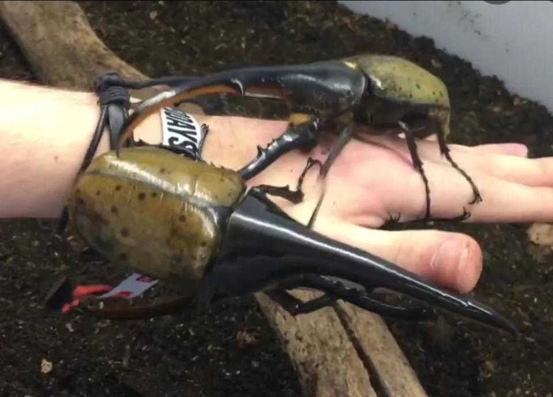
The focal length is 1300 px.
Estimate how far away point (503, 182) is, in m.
0.552
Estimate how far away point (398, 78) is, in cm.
54.6
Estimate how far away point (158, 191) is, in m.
0.451
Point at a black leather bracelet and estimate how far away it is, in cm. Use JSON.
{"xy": [106, 118], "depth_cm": 51.5}
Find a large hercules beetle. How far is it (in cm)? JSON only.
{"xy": [233, 238], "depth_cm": 45.3}
